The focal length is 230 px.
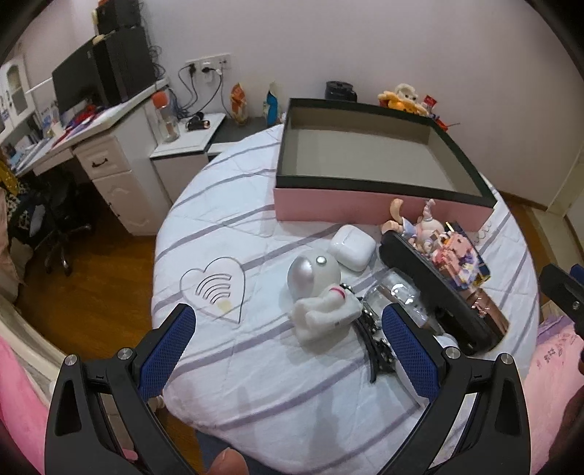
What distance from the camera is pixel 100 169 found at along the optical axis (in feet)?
2.327

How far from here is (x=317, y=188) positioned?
8.22 inches

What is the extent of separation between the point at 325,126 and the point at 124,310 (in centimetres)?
117.7

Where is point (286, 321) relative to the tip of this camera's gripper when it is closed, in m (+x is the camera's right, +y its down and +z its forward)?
(0.000, 0.033, 0.049)

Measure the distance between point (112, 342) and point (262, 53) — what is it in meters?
1.594

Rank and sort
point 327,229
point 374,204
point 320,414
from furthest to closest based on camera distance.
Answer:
point 327,229
point 374,204
point 320,414

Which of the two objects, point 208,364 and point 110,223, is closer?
point 208,364

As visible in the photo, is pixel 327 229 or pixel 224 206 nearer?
pixel 327 229

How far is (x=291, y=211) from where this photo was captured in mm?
233

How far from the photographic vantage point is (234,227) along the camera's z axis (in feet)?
0.783

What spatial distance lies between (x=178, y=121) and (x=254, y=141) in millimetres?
1039

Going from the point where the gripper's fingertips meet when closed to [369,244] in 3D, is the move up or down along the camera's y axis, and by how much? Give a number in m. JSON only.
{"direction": "up", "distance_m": 0.031}

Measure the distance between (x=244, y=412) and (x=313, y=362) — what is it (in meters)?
0.069

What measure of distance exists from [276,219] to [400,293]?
0.147 m

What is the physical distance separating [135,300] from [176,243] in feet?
3.241

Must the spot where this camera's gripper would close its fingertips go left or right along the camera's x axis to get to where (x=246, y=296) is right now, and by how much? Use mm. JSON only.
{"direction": "left", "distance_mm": 35}

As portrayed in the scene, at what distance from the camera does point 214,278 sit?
203 mm

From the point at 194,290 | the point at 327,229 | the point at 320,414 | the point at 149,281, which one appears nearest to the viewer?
the point at 320,414

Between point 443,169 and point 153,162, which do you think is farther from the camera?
point 153,162

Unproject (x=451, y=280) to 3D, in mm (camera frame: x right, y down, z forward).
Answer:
(140, 35, 152)

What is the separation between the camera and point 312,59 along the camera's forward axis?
0.824 m

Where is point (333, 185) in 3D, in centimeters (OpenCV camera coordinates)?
(4.4, -5.1, 20.5)

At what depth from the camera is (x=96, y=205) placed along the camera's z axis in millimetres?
1342

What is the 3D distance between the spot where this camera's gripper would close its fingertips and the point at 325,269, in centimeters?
4.5

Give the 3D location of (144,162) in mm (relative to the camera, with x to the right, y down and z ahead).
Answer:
(-653, -359, 843)

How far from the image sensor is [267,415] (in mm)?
133

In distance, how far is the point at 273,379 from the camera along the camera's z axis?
15.1cm
